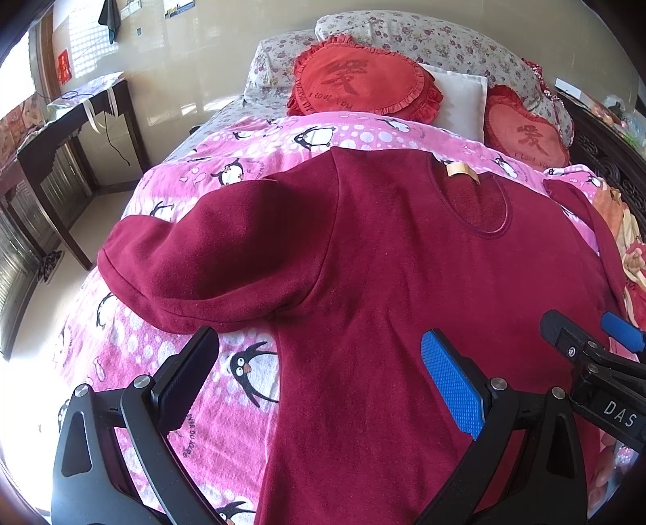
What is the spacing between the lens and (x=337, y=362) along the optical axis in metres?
0.175

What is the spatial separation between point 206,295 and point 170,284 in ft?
0.105

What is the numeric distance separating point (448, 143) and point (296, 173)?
0.808 ft

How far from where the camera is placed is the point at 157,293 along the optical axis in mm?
168

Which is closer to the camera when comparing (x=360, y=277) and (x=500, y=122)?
(x=360, y=277)

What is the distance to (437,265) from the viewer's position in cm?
20.6

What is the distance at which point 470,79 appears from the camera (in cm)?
51.5

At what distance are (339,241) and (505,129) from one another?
79.4cm

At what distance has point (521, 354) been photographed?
0.523ft

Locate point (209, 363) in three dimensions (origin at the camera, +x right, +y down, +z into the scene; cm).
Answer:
(-5.0, 4.5, 9.9)

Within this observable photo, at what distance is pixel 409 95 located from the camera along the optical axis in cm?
47.7

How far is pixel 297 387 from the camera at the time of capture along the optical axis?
0.535 feet

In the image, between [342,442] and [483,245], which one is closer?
[342,442]

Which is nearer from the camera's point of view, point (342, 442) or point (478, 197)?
point (342, 442)

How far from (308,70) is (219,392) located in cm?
76.7

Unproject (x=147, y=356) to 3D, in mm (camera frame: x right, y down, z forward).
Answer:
(-148, 79, 167)

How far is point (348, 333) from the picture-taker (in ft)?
0.620

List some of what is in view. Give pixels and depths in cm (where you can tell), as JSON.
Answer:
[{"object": "dark wooden desk", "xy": [52, 133]}, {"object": "pink penguin-print blanket", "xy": [145, 355], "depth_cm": 16.7}]
